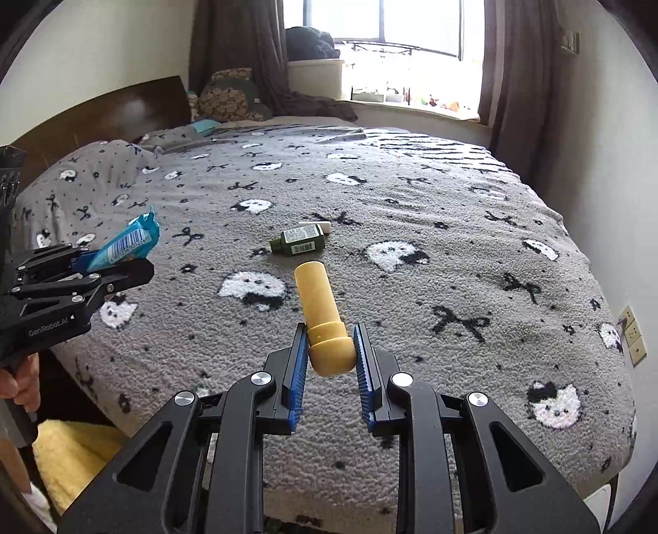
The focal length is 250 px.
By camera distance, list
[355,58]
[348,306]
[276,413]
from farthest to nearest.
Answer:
[355,58]
[348,306]
[276,413]

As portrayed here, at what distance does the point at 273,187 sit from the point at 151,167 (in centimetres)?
70.9

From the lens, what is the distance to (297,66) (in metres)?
1.295

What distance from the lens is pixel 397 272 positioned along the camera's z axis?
0.348 m

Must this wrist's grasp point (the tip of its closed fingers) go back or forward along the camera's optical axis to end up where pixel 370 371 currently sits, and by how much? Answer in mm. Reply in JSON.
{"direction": "back", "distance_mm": 50}

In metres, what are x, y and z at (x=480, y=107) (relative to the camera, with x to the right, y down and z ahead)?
(0.999, -1.071, 1.186)

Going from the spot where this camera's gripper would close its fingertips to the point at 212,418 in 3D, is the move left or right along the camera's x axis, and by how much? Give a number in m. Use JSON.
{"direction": "left", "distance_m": 0.034}

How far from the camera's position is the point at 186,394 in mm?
60

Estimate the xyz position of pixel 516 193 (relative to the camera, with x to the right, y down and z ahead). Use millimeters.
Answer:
(545, -222, 561)

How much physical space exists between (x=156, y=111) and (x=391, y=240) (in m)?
1.671

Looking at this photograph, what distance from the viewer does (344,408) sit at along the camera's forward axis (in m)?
0.207

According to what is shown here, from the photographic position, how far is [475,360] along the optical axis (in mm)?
235

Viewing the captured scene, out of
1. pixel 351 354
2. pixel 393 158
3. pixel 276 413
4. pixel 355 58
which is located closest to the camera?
pixel 276 413

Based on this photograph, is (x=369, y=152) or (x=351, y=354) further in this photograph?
(x=369, y=152)

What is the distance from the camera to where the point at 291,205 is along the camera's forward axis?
1.644 ft

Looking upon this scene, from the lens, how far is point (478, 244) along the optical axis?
0.392 m

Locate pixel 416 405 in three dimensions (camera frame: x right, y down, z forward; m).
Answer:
(0.025, 0.038, 0.060)

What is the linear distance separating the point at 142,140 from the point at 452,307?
151.8 cm

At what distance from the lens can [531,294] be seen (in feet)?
1.013

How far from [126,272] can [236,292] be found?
7.88 inches

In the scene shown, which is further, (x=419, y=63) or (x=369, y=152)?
(x=419, y=63)

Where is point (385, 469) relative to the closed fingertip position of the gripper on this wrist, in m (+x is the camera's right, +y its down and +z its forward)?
(0.048, 0.132, 0.032)

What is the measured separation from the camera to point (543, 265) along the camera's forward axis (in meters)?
0.346

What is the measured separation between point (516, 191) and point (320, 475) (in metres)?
0.809

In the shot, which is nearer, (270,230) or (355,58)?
(270,230)

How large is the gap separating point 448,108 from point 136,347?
8.229 ft

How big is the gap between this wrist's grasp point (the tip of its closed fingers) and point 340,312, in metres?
0.171
